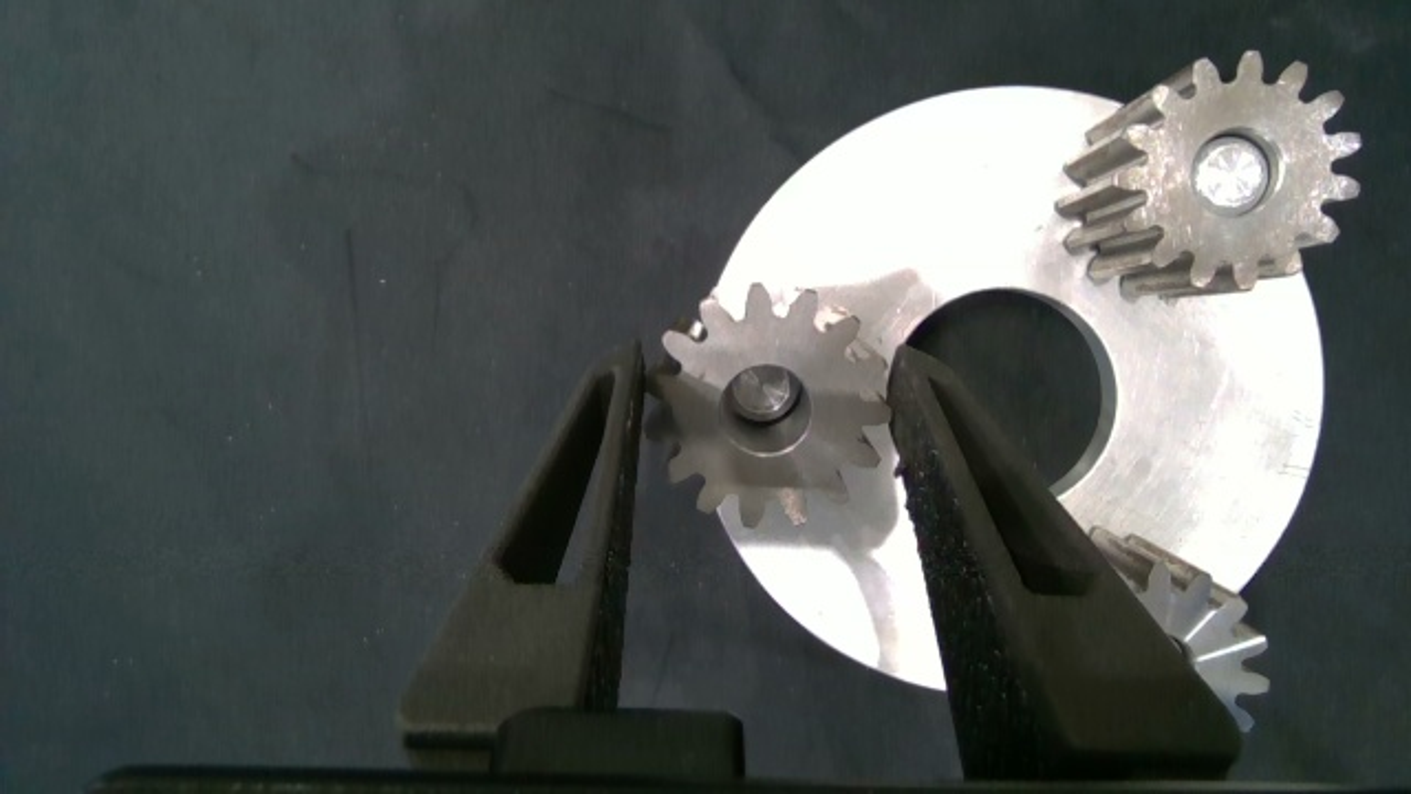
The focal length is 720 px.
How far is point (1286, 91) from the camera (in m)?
0.129
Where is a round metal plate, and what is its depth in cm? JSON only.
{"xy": [909, 223], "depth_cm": 16.0}
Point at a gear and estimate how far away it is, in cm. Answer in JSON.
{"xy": [1202, 168], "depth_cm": 13.1}
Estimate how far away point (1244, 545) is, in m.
0.162
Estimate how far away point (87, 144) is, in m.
0.181
